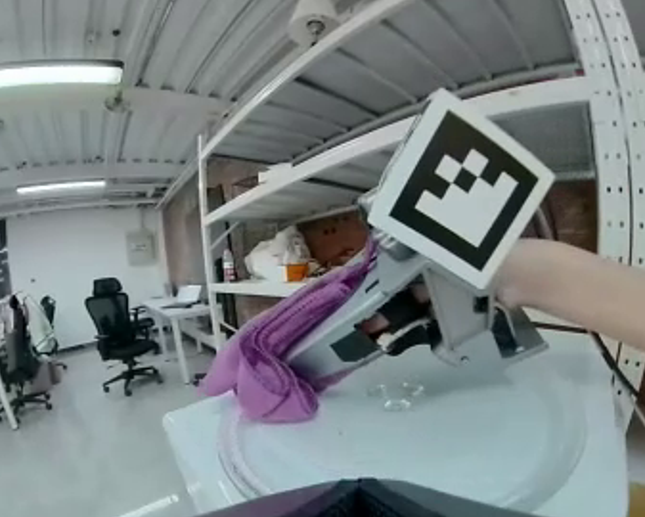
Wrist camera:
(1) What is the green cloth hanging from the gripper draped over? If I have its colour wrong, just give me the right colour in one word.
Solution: Purple
(2) Based on this photo, what's the distance between the spot seen at (263, 376) and point (165, 397)? Tell me briefly.
Solution: It comes to 2.93 metres.
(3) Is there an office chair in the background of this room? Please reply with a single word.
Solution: Yes
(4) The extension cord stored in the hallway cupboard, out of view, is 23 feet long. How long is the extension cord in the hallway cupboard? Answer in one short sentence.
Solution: The extension cord is 23 feet long.
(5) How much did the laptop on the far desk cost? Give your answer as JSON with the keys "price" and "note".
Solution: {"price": null, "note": "The photo can't show what the laptop cost."}
